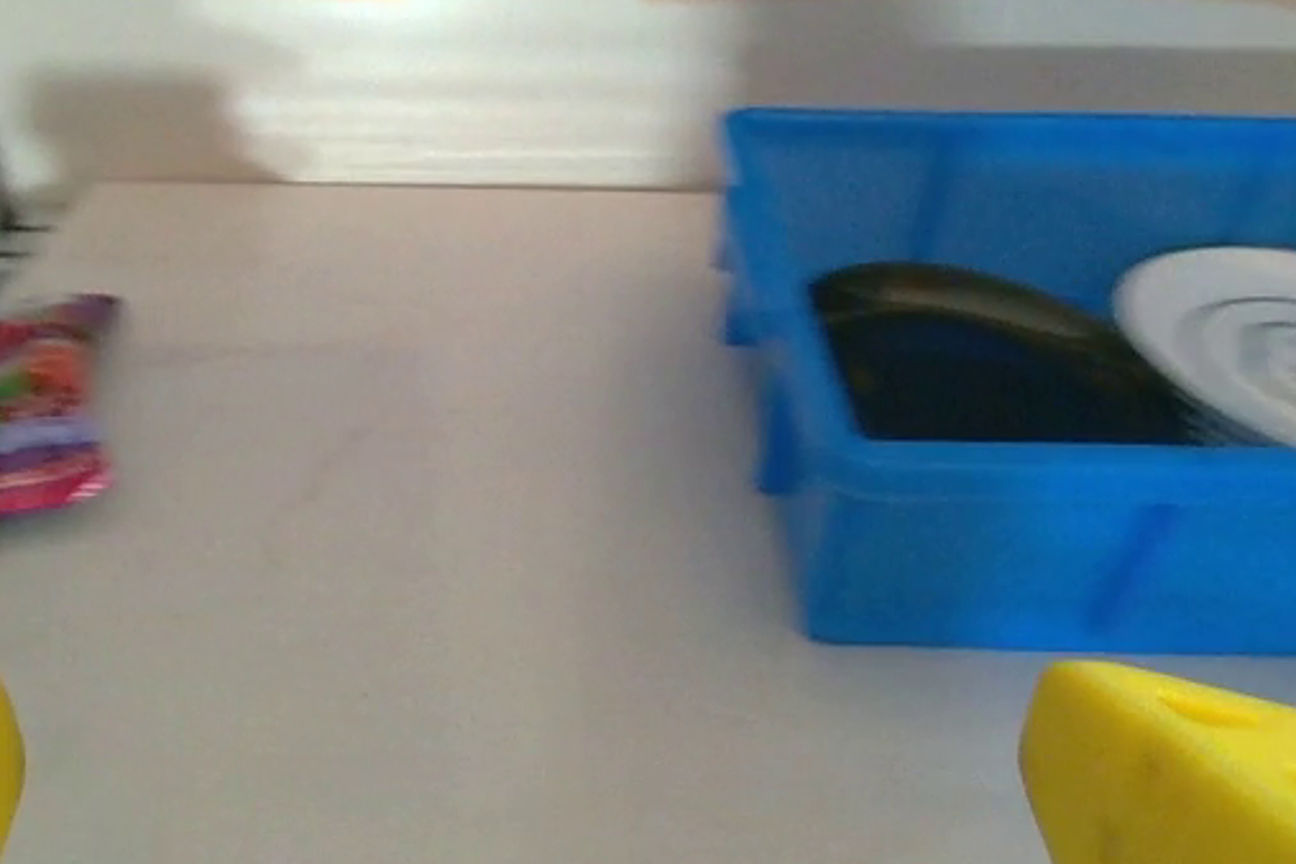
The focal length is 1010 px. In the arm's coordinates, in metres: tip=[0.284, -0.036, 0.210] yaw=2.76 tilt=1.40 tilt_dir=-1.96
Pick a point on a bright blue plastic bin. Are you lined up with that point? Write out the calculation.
Bright blue plastic bin: at (1095, 548)
Spot straight below the gripper: below the image
Gap right in the image: about 0.178 m
Gap up in the image: about 0.153 m
Image right, in the arm's axes = (cos(yaw), sin(yaw)) = (cos(2.76), sin(2.76)) = (-0.928, 0.372)
Image up, in the arm's axes = (-sin(yaw), cos(yaw)) = (-0.372, -0.928)
Move = gap right * image right + gap up * image up = 0.178 * (-0.928, 0.372) + 0.153 * (-0.372, -0.928) = (-0.222, -0.076) m
Target = tip + move = (0.284, -0.036) + (-0.222, -0.076) = (0.062, -0.112) m
Distance to move = sqrt((-0.222)^2 + (-0.076)^2) = 0.235 m
Lined up (within 0.02 m)? 0.235 >= 0.02, so no
